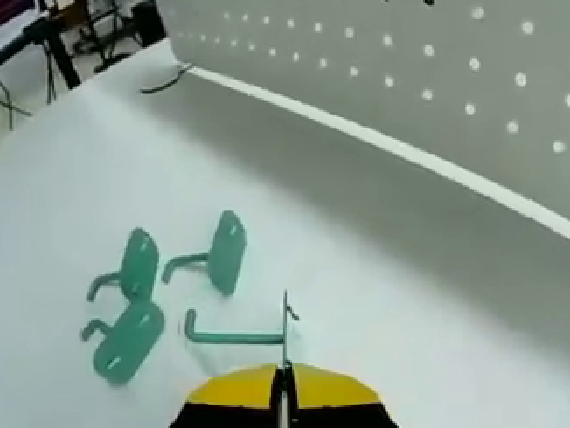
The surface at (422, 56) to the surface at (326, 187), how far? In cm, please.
9.4
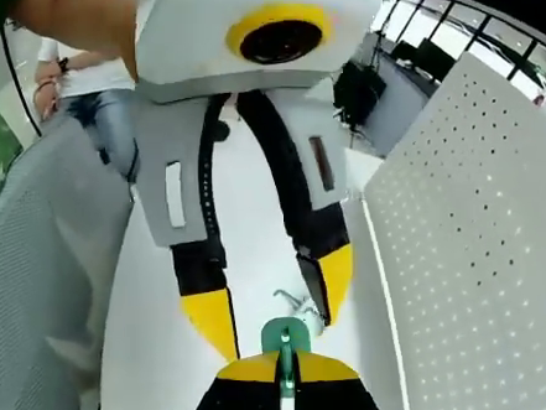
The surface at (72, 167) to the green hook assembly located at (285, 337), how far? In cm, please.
30.5
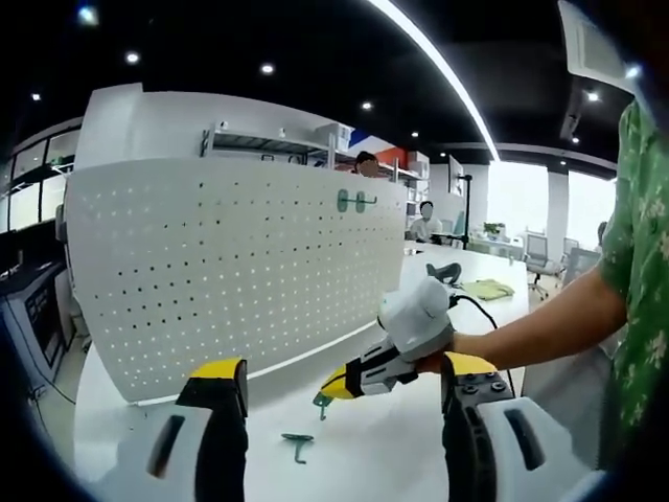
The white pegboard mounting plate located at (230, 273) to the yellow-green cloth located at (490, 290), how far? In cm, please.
96.2
